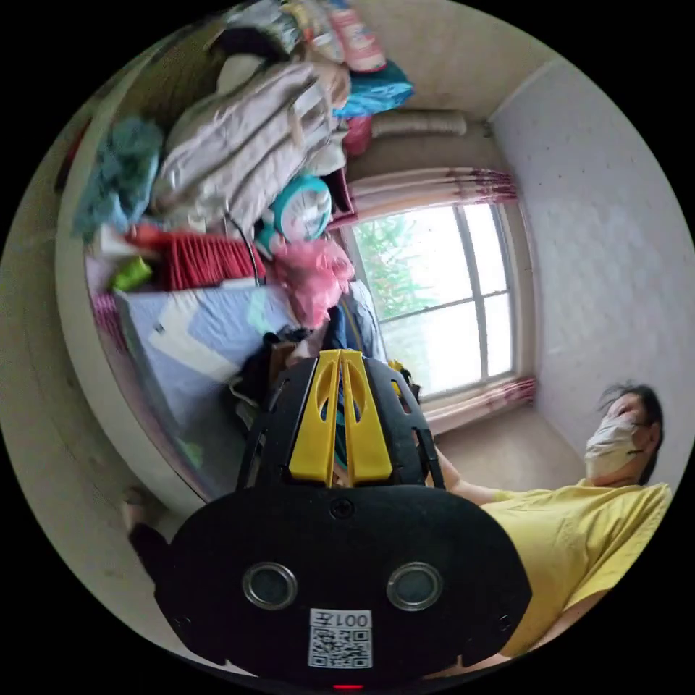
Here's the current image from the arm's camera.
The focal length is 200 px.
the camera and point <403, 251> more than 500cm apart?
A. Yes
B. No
B
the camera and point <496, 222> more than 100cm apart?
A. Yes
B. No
A
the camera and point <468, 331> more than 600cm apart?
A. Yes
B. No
B
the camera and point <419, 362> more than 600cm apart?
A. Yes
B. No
B
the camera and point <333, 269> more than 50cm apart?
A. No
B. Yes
B
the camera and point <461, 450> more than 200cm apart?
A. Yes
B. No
A
